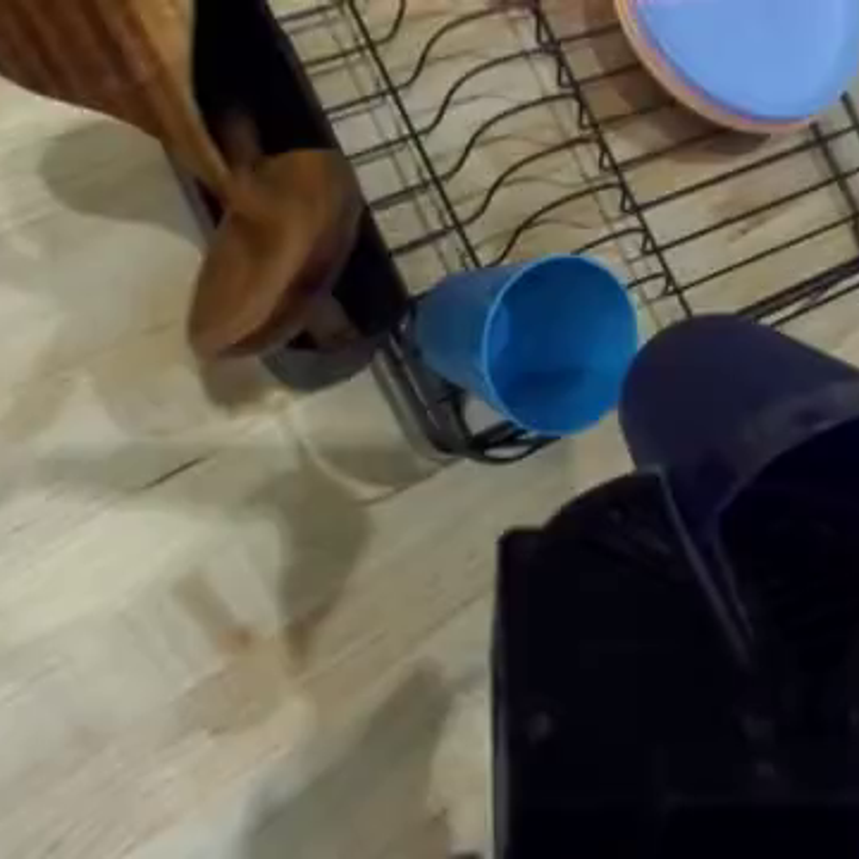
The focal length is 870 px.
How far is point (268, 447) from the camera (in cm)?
43.0
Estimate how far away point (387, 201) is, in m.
0.472
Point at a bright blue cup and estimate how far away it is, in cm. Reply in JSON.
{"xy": [528, 323], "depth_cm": 42.6}
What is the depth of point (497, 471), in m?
0.468
